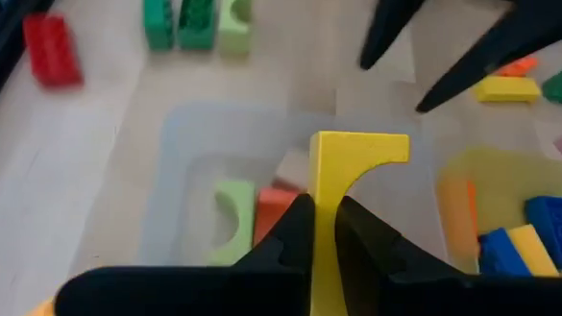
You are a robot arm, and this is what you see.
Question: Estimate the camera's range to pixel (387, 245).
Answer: From the viewpoint of this photo, pixel (387, 245) is 68 mm away.

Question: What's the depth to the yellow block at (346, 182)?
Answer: The yellow block at (346, 182) lies at roughly 97 mm from the camera.

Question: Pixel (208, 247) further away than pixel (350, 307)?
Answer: yes

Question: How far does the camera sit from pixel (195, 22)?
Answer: Pixel (195, 22) is at a depth of 294 mm.

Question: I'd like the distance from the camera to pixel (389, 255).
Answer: The distance between the lens and pixel (389, 255) is 64 mm.

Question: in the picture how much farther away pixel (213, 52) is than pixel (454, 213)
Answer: The range offset of pixel (213, 52) beyond pixel (454, 213) is 57 mm.

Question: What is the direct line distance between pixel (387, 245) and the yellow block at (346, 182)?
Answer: A straight line from pixel (387, 245) to the yellow block at (346, 182) would be 31 mm long.

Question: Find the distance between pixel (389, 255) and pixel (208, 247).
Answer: Pixel (208, 247) lies at a distance from pixel (389, 255) of about 190 mm.

